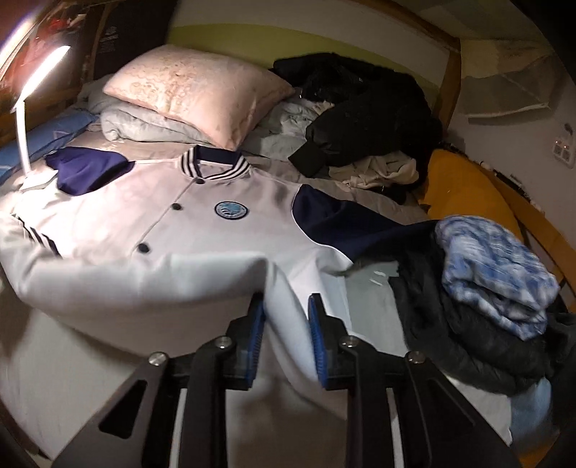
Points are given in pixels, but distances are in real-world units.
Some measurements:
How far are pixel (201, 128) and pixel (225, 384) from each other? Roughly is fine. approx. 671 mm
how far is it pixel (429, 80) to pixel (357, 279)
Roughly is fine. approx. 1169 mm
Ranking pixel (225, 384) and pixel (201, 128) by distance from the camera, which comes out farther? pixel (201, 128)
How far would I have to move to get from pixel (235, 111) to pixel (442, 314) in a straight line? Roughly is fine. approx. 672 mm
